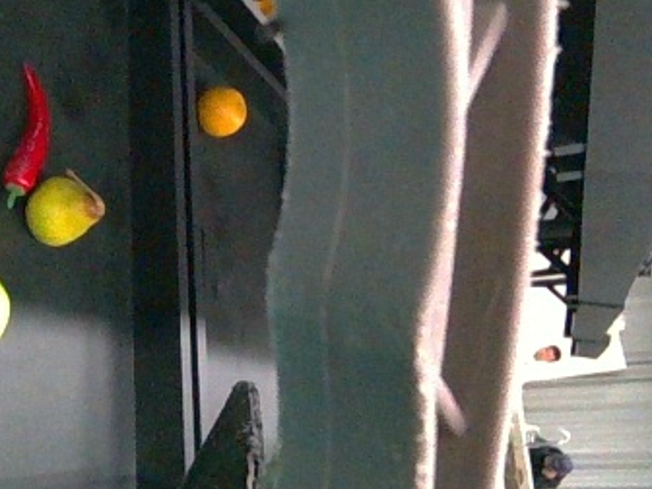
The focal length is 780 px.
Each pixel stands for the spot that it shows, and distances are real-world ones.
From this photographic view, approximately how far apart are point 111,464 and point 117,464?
0.013m

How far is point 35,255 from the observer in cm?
75.3

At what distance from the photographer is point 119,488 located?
33.25 inches

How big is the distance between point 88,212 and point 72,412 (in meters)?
0.213

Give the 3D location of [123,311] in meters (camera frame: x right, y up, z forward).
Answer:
(-0.241, -0.079, 0.898)

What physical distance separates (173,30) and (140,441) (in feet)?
1.748

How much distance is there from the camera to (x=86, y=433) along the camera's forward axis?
80.1 cm

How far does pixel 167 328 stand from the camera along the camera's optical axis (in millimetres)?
910

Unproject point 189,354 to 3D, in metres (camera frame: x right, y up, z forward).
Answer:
(-0.165, -0.131, 0.916)

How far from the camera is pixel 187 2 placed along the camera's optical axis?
3.543 feet

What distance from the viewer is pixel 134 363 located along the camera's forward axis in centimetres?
90.8

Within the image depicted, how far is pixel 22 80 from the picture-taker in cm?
77.0

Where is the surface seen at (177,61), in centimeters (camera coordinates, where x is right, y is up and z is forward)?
(-19.6, 24.2, 100.5)

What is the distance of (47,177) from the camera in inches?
30.87

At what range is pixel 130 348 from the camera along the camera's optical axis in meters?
0.907
